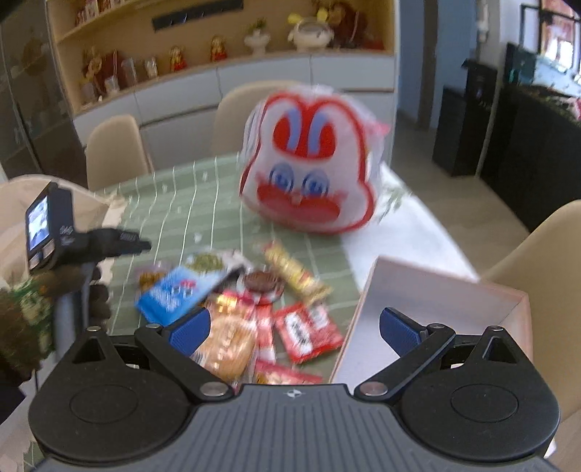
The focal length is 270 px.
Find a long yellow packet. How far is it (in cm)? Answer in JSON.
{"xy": [296, 274], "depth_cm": 33.5}
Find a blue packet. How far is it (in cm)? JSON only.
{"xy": [174, 294], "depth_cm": 31.4}
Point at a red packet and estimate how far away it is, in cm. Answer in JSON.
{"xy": [309, 332], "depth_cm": 29.4}
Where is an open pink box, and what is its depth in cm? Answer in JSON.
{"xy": [432, 291], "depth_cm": 27.5}
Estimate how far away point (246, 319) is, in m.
0.301
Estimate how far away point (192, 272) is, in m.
0.344
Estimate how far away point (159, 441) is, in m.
0.036
